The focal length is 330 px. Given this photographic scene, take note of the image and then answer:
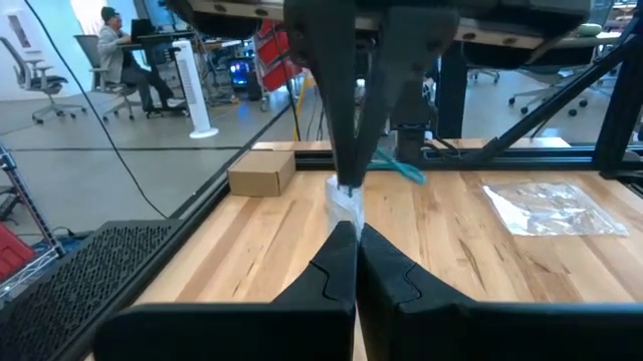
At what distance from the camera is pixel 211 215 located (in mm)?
583

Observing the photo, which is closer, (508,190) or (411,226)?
(411,226)

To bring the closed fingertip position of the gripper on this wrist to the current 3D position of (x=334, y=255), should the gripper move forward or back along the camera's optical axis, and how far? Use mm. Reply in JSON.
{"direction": "back", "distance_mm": 31}

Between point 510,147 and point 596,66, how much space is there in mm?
198

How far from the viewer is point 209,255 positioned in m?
0.483

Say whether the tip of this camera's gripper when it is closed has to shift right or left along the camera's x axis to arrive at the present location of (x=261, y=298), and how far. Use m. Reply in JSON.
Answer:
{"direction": "left", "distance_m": 0.087}

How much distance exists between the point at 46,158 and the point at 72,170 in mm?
651

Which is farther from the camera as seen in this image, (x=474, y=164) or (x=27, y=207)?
(x=27, y=207)

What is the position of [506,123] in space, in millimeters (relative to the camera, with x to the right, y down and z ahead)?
(1619, -528, 2864)

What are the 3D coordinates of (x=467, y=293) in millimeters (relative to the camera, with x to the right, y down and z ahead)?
(169, 130, 381)

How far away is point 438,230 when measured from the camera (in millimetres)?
491

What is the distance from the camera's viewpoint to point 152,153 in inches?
119.57

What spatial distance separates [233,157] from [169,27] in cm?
206.8

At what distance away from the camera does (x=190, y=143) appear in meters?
3.187

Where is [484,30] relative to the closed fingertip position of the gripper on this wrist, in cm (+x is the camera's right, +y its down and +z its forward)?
(6.4, -9.0, 3.9)

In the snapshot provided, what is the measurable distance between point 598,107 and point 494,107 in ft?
3.114

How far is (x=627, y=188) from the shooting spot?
55.1 centimetres

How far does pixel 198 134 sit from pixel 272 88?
0.957 metres

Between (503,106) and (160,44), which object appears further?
(160,44)

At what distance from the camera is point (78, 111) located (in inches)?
179.77

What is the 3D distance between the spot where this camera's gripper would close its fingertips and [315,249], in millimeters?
374

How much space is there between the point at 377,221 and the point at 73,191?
2.804 meters

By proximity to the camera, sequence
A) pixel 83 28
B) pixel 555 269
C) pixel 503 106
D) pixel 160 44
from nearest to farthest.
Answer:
pixel 555 269
pixel 503 106
pixel 160 44
pixel 83 28

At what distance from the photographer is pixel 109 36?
355.3 cm

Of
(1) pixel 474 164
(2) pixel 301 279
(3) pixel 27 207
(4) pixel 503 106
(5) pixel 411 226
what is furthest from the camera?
(4) pixel 503 106

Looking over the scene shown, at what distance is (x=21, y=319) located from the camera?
59.2 cm

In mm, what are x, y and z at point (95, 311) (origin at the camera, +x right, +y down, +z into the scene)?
(-270, 152, 380)
